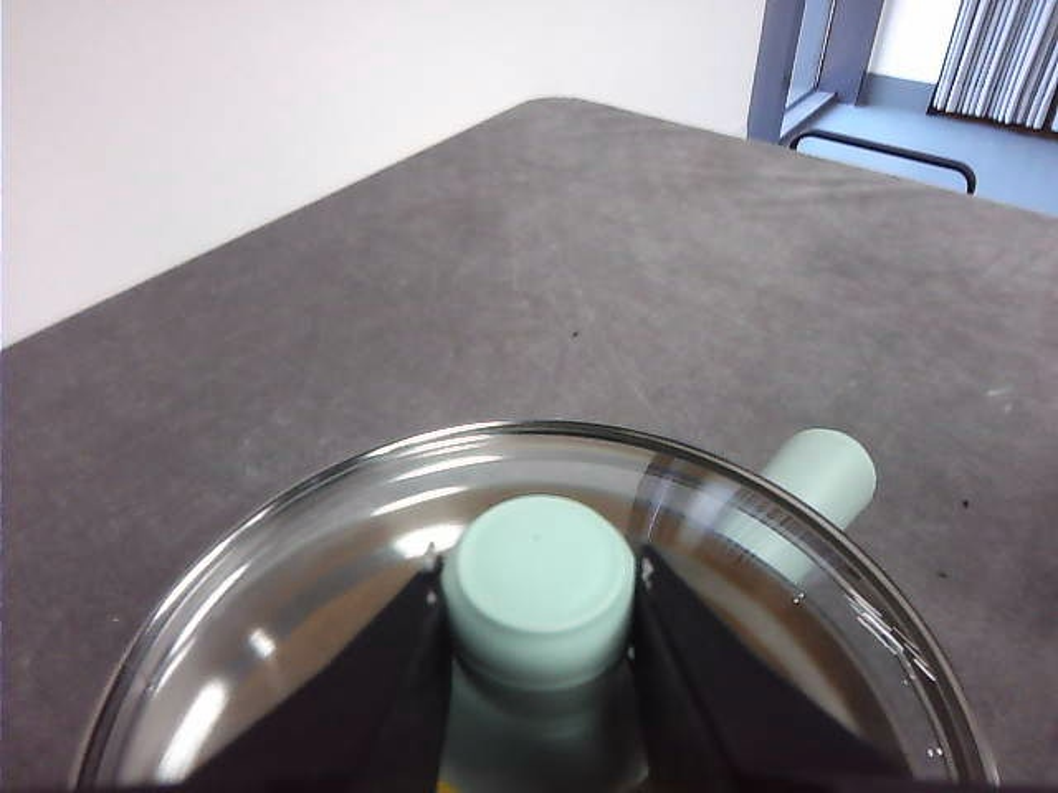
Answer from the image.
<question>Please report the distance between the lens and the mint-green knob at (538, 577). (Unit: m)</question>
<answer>roughly 0.103 m</answer>
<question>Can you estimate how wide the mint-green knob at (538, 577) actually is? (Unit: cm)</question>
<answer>roughly 2.6 cm</answer>
